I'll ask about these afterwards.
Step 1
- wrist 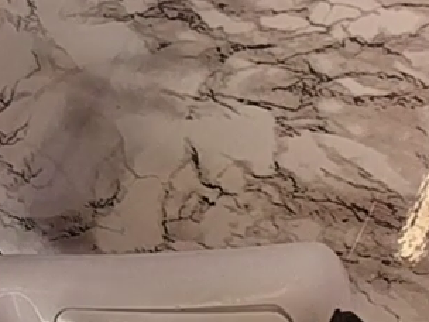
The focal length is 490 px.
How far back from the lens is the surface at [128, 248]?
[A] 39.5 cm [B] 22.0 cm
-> B
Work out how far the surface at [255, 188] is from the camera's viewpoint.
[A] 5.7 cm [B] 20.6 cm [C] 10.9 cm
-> B
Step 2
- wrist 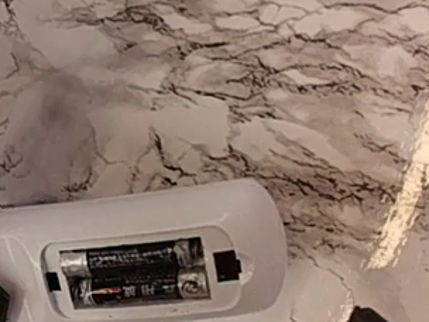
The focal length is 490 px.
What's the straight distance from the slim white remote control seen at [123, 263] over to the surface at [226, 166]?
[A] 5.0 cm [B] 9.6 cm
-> B
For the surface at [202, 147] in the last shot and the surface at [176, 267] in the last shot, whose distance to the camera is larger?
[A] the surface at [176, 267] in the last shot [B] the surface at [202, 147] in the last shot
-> B
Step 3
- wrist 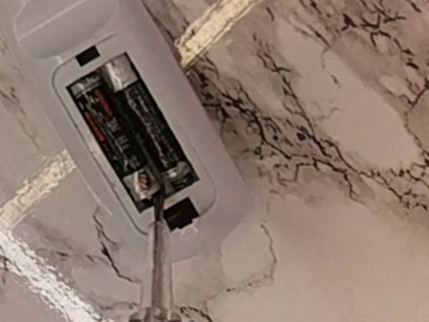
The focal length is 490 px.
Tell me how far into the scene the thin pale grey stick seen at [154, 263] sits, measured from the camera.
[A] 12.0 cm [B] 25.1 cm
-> A
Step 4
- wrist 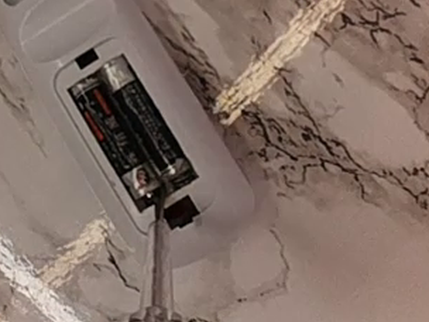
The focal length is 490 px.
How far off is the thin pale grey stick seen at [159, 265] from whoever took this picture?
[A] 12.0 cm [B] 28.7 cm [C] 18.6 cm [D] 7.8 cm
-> A
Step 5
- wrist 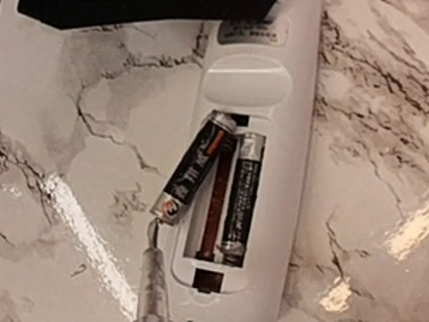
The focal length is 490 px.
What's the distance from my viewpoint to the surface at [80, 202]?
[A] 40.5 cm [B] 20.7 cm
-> B
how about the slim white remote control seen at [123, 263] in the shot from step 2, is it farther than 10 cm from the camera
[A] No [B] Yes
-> B
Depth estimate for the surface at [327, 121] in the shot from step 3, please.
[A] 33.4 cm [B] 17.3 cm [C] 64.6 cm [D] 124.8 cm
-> B
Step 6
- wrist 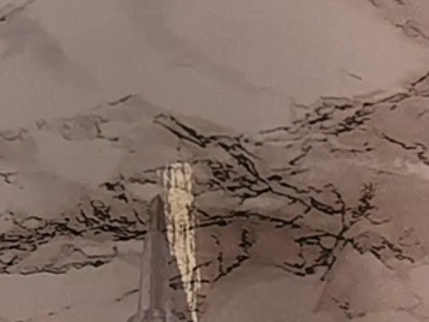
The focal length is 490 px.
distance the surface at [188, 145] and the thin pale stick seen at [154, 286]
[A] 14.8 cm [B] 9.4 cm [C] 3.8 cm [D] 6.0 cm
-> D
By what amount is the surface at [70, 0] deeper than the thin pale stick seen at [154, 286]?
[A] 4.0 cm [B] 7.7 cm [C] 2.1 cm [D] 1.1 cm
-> B
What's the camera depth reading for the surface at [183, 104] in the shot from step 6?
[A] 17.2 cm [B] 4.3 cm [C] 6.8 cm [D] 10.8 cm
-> A
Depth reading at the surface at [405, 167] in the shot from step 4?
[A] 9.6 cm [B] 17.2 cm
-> B
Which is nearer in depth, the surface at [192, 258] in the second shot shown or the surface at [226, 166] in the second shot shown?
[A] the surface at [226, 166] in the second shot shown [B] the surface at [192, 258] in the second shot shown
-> B
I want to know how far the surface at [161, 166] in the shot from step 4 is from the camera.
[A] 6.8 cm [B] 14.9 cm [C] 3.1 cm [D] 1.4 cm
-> B
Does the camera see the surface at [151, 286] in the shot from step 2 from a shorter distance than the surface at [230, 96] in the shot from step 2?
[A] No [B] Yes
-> B
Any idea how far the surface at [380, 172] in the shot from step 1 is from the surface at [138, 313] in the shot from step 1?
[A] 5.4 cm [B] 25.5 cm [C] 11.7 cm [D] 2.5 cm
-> C
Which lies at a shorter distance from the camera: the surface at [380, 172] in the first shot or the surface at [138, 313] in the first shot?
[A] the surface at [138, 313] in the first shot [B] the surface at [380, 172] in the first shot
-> A
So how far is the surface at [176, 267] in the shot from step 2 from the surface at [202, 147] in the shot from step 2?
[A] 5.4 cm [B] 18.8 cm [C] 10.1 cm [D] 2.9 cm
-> C
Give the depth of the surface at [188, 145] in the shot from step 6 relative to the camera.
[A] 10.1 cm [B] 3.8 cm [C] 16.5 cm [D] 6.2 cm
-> C
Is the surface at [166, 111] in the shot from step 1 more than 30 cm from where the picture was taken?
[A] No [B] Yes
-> A
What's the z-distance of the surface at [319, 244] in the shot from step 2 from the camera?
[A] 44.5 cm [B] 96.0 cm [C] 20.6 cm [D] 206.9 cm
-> C
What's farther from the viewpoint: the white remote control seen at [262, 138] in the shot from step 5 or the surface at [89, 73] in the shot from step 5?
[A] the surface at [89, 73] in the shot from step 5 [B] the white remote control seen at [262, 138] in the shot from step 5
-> A
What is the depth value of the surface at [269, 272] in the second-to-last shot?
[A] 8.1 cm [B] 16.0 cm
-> B
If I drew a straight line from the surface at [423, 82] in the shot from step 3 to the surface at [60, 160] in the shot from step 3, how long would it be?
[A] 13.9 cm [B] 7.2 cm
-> A
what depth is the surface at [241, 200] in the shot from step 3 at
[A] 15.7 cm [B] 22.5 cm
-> A
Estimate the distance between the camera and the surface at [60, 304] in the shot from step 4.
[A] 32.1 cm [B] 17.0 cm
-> B
